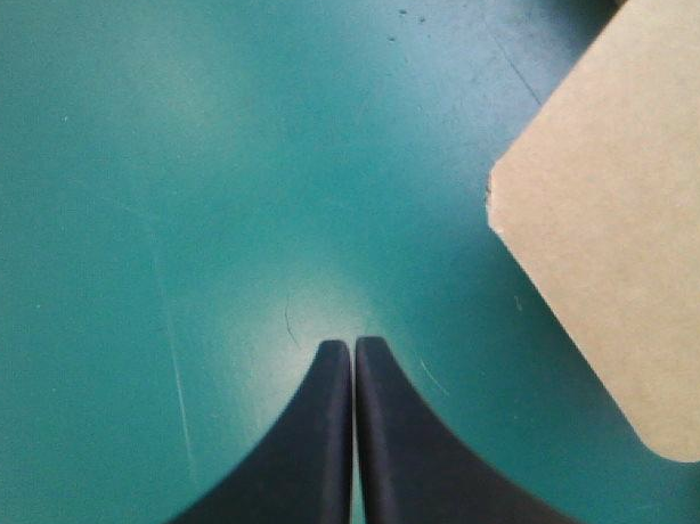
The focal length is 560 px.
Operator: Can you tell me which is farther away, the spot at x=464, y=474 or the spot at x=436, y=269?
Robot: the spot at x=436, y=269
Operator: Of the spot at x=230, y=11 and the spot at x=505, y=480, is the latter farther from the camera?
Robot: no
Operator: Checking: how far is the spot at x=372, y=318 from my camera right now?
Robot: 28.0 centimeters
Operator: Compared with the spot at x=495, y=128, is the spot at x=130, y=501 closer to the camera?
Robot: no
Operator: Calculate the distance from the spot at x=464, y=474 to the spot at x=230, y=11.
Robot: 28.2 centimeters
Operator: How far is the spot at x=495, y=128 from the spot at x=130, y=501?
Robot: 28.1 centimeters
